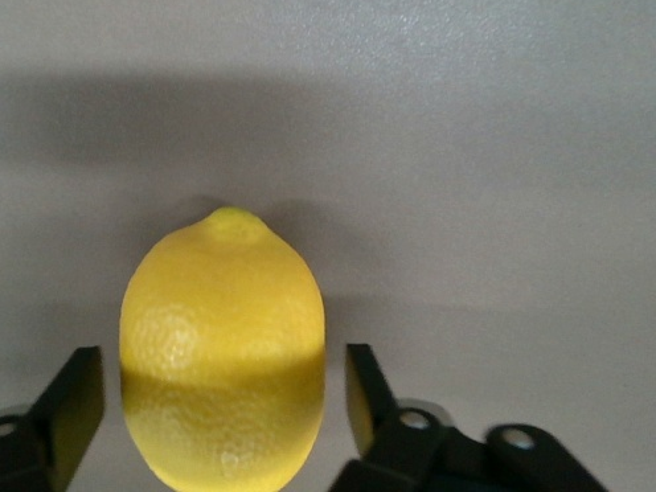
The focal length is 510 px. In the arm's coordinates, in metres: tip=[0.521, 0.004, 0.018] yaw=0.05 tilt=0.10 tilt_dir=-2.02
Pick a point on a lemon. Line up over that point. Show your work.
Lemon: pixel (222, 355)
Spot straight below the gripper: (223, 362)
Error right in the image ≈ 0.003 m
Error up in the image ≈ 0.023 m
Image right, in the arm's axes = (cos(yaw), sin(yaw)) = (cos(0.05), sin(0.05)) = (0.999, 0.050)
Image up, in the arm's axes = (-sin(yaw), cos(yaw)) = (-0.050, 0.999)
Move = error right × image right + error up × image up = 0.003 × (0.999, 0.050) + 0.023 × (-0.050, 0.999) = (0.002, 0.023) m
Goal = tip + move = (0.521, 0.004) + (0.002, 0.023) = (0.523, 0.027) m
Length of the move = √(0.002² + 0.023²) = 0.023 m
Already lined up (within 0.02 m)? 0.023 ≥ 0.02, so no
